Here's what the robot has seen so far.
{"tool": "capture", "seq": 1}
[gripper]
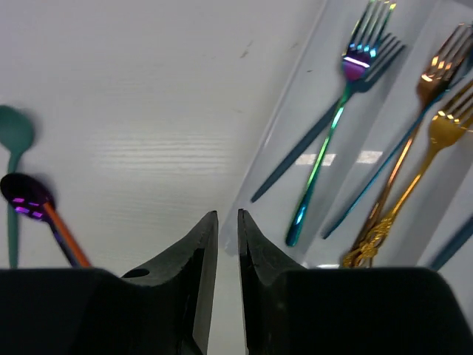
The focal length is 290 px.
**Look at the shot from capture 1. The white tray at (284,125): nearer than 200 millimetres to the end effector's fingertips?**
yes

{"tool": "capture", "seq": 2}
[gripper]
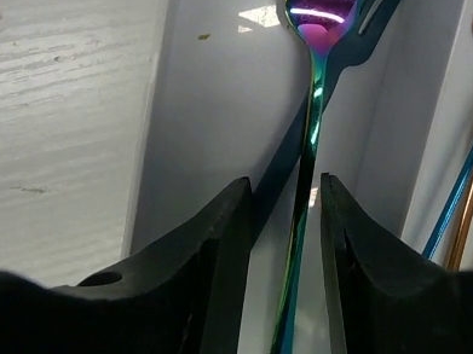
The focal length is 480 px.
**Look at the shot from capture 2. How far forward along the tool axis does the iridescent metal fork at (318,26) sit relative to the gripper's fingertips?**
Estimated 33 millimetres.

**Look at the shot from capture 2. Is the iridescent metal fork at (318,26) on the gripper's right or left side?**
Should be right.

